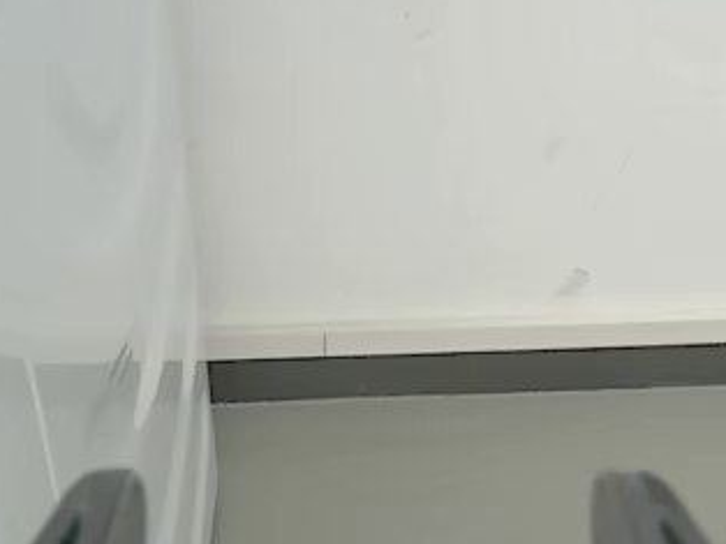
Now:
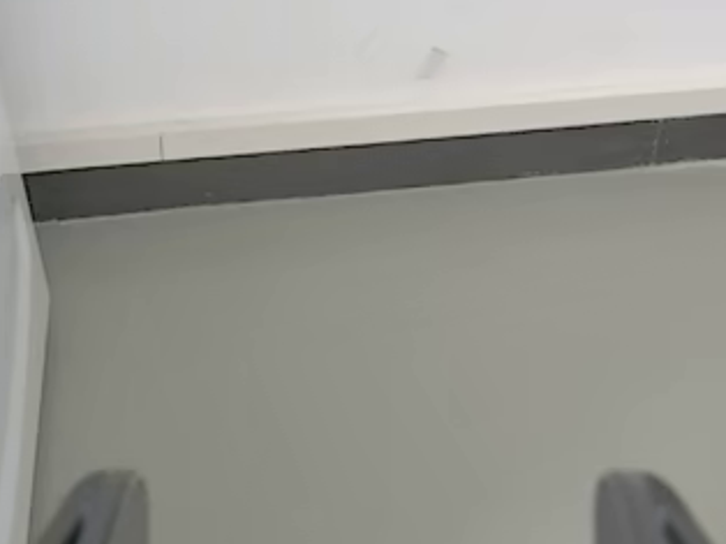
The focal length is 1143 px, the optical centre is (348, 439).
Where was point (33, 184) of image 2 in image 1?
[214, 370]
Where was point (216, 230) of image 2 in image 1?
[369, 419]
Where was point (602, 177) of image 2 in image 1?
out of view
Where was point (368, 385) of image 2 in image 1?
out of view
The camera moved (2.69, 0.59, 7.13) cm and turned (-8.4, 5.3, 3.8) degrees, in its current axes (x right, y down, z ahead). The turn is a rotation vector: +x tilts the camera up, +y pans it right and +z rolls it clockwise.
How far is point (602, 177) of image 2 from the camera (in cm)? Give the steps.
In image 1: out of view, so can't triangulate
Depth ≈ 94.9 cm
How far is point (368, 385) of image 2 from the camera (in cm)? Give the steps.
In image 1: out of view, so can't triangulate
Depth ≈ 77.0 cm
